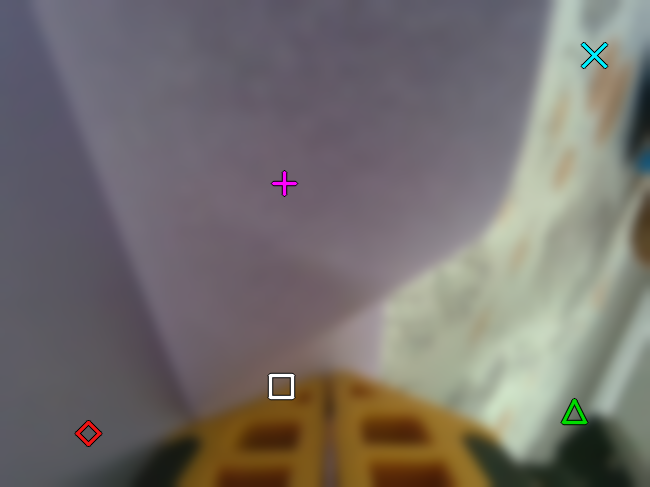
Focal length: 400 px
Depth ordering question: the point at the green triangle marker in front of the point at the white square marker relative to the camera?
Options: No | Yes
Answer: No
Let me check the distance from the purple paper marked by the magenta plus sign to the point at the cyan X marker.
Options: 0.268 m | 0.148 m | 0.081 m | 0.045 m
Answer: 0.148 m
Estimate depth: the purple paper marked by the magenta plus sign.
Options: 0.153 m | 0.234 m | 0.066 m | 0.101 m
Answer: 0.066 m
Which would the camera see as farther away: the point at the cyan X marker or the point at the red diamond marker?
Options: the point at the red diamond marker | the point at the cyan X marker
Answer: the point at the cyan X marker
